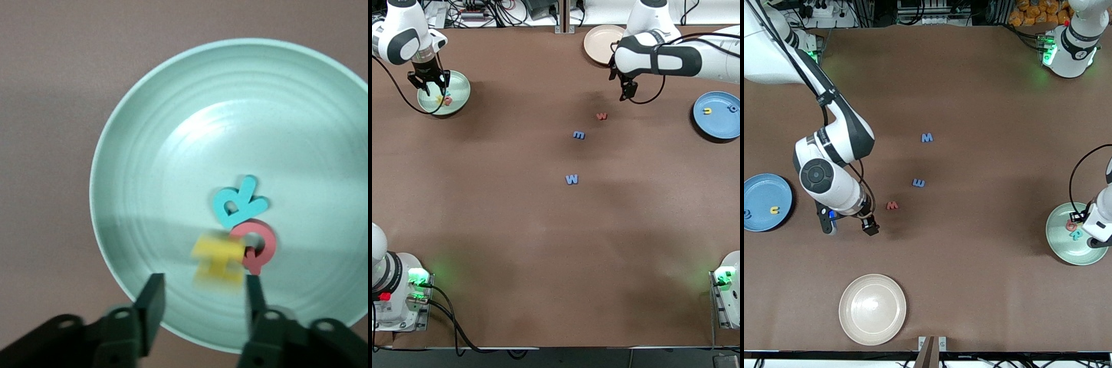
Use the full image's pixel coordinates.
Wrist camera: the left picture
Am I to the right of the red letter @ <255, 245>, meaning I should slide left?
No

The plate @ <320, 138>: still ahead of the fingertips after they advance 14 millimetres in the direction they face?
Yes

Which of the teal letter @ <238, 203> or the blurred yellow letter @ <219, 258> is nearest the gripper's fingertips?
The blurred yellow letter

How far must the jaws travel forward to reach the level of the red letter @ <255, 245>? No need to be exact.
43 millimetres

